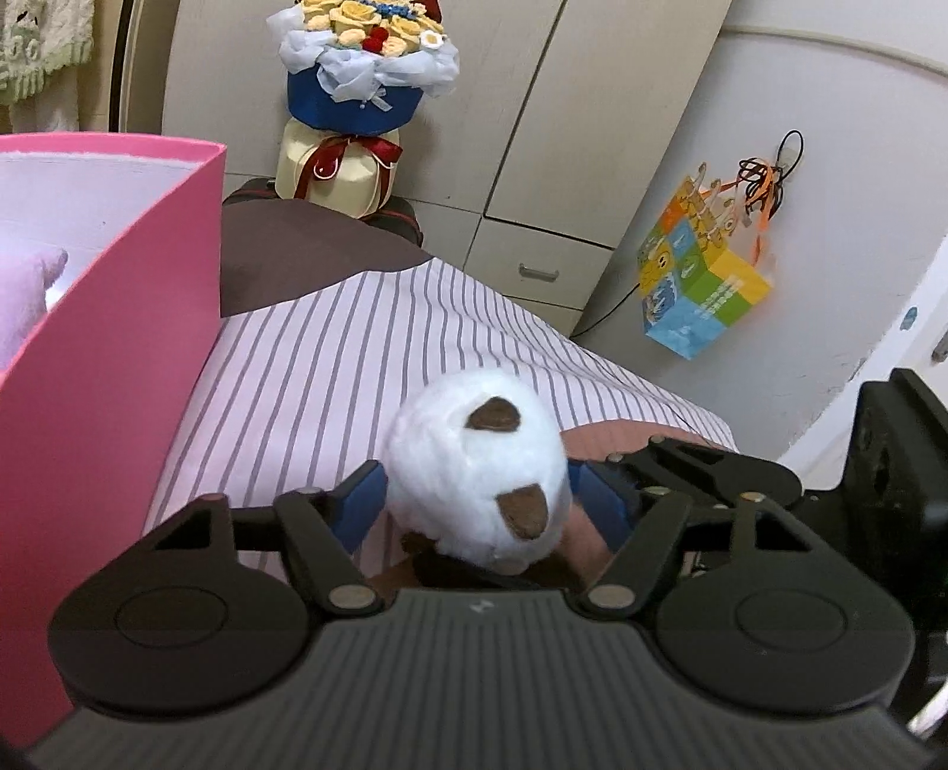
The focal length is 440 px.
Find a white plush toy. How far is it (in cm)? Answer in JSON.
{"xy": [472, 458], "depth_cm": 14.1}
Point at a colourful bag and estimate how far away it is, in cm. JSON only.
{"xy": [699, 279], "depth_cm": 56.1}
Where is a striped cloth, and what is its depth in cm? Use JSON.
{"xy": [301, 388], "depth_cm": 21.1}
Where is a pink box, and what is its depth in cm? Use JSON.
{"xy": [123, 247], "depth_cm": 9.4}
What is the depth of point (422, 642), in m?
0.047
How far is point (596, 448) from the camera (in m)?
0.259
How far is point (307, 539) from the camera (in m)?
0.074
